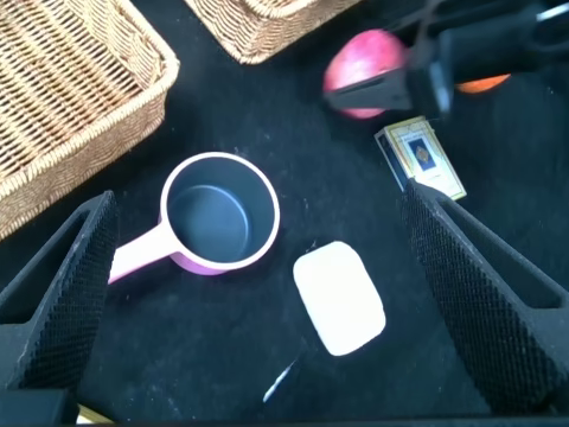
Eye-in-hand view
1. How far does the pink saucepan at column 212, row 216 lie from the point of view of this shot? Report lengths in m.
0.320 metres
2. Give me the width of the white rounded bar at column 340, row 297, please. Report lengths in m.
0.060 metres
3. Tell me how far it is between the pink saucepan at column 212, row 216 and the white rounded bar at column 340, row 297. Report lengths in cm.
12.5 centimetres
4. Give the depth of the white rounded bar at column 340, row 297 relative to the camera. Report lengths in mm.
315 millimetres
